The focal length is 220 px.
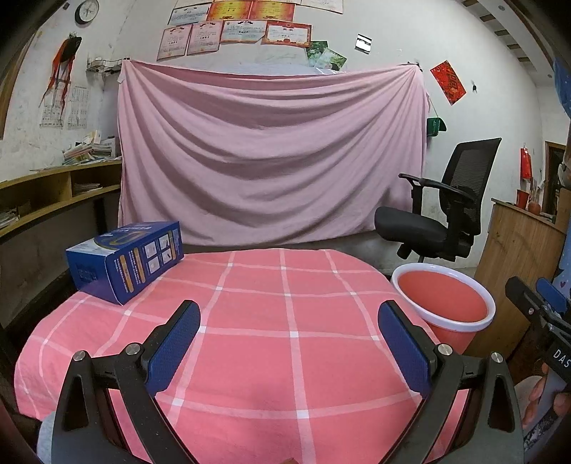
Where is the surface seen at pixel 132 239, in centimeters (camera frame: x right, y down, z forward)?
(-22.6, -0.3, 26.4)

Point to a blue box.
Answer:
[125,259]

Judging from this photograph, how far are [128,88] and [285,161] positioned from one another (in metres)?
1.03

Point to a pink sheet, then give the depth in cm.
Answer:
(271, 154), 103.5 cm

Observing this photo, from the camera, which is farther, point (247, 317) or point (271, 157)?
point (271, 157)

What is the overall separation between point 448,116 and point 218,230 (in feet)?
5.77

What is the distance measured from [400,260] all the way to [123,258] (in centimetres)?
157.0

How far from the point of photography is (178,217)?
3.445ft

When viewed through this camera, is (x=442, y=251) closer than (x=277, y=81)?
Yes

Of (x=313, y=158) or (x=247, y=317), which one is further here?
(x=313, y=158)

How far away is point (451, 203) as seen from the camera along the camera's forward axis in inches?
22.94

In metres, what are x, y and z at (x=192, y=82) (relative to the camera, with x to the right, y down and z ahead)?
(-0.493, -0.831, 0.844)

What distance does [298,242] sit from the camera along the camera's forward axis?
1.22 meters

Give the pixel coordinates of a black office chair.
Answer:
[443, 211]

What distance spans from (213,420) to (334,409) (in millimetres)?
98

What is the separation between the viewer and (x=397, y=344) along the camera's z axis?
3.22 inches

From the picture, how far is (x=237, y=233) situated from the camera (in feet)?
3.76

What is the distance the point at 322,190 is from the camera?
114.6 centimetres

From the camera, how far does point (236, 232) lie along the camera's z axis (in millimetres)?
1144

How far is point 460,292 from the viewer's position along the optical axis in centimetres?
42.8
